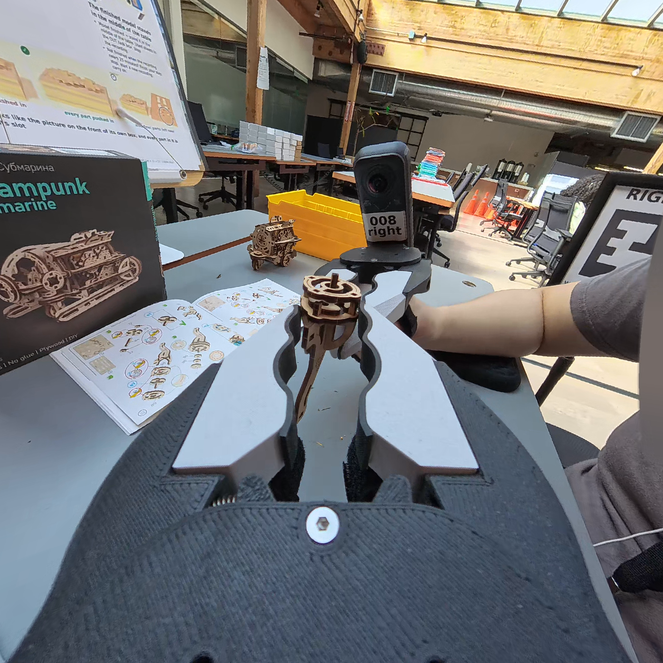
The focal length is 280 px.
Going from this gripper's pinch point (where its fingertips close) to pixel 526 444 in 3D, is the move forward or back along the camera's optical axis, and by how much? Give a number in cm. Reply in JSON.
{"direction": "forward", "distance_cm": 14.4}

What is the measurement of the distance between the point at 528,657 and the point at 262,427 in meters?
0.060

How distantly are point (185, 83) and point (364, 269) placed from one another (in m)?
6.133

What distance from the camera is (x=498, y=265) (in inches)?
160.30

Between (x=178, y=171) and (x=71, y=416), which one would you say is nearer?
(x=71, y=416)

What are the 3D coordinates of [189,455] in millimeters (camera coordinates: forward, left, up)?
(66, 34, -29)

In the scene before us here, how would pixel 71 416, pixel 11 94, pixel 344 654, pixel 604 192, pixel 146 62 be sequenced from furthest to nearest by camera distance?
pixel 604 192, pixel 146 62, pixel 11 94, pixel 71 416, pixel 344 654

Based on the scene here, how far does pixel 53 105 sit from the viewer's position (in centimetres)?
29.6

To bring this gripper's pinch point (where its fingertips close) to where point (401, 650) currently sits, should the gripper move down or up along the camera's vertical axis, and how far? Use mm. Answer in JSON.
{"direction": "down", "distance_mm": 57}

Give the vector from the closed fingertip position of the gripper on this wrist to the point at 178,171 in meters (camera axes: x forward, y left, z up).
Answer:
(0.261, 0.227, 0.224)

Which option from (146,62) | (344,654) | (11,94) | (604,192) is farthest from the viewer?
(604,192)

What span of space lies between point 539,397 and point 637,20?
7.750 meters

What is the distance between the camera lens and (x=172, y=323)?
0.320 metres

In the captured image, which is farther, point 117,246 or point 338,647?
point 117,246

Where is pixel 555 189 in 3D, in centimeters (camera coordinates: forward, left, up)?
(458.8, -369.4, 233.8)

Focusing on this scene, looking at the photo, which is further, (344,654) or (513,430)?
(513,430)

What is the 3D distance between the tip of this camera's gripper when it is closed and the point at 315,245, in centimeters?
50.7

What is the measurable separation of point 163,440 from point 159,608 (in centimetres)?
3.5

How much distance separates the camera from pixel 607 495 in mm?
270

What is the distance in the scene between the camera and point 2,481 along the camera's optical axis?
0.597ft

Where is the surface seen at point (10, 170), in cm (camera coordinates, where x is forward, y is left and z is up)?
(20.3, 23.4, 11.8)

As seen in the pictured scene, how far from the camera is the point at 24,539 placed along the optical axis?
0.161m

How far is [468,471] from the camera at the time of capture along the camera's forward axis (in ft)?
0.205

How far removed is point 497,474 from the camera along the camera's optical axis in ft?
0.201

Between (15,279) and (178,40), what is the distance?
589.9 centimetres

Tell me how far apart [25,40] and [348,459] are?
510 millimetres

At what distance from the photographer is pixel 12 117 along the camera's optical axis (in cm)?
26.8
